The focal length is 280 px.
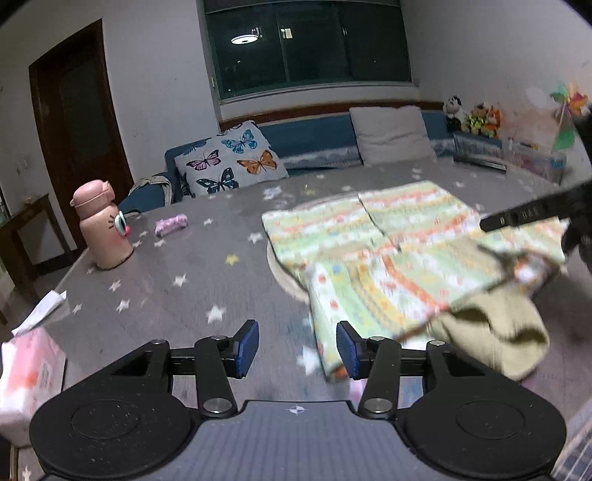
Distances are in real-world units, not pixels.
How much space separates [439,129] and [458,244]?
7.002ft

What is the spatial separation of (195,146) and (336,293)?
1.741 metres

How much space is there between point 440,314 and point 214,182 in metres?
1.532

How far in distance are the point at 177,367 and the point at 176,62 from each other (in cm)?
220.6

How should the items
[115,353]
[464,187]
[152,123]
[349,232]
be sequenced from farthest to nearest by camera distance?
[152,123]
[464,187]
[349,232]
[115,353]

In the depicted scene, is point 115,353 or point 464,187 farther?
point 464,187

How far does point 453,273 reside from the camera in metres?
0.242

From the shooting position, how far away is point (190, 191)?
1.531 metres

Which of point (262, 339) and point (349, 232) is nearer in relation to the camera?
point (262, 339)

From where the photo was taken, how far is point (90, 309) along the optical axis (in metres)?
0.311

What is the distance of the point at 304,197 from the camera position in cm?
53.1

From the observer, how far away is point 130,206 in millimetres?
1257

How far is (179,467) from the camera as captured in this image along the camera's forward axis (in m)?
0.038

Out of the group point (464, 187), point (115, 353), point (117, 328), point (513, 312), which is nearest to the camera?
point (513, 312)

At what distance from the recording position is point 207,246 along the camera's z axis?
0.412 metres

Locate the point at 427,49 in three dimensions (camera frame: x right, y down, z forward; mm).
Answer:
(1284, -2093, 1917)

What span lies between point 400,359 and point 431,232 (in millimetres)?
316

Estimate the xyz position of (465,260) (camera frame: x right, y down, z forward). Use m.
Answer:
(0.185, 0.001, 0.264)

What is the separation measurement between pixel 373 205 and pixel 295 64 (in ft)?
8.387

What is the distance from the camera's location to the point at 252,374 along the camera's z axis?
21.0 cm

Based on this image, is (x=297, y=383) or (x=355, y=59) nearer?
(x=297, y=383)

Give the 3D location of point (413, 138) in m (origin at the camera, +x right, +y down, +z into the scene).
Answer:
(0.843, -0.890, 1.763)

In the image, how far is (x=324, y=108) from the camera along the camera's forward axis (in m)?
2.075
